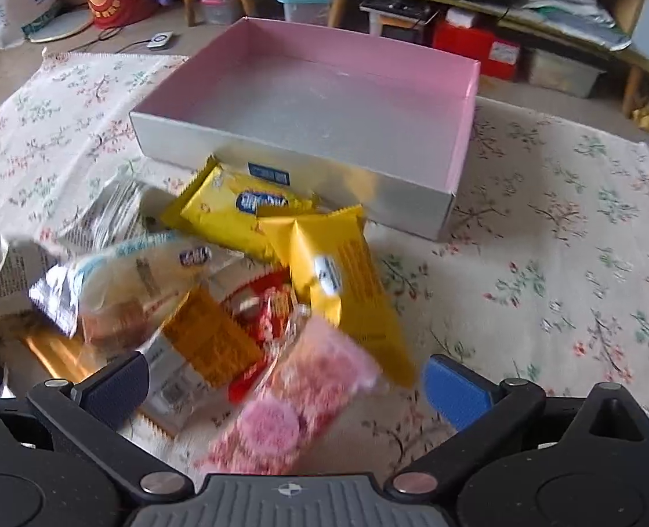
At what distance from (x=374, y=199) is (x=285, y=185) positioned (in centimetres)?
6.4

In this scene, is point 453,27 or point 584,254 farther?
point 453,27

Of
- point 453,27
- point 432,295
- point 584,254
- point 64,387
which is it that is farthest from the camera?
point 453,27

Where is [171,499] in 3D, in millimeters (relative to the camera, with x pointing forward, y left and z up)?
(53, 21, -34)

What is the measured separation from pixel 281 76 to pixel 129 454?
0.405 m

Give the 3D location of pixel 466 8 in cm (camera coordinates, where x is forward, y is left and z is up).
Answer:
(89.4, -36.5, 62.5)

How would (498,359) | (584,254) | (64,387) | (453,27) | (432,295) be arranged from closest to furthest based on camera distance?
(64,387), (498,359), (432,295), (584,254), (453,27)

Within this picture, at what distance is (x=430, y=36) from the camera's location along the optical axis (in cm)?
99.5

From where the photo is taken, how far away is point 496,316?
25.9cm

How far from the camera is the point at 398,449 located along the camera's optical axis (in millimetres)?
212

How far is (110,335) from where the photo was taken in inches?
7.79

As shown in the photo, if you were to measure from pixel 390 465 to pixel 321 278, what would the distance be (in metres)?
0.106

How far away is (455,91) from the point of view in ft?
1.265

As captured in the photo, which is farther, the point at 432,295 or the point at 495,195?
the point at 495,195

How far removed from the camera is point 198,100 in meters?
0.376

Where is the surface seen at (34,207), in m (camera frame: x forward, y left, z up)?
(0.305, 0.246, 0.047)

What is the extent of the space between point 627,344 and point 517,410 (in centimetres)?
24.5

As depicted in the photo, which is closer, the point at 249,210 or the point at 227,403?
the point at 227,403

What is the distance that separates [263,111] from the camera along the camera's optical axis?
14.54 inches

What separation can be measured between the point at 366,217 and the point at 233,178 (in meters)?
0.095

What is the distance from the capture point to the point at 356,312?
214mm

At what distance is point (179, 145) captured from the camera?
307 mm

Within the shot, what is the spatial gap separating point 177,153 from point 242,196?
0.083 metres
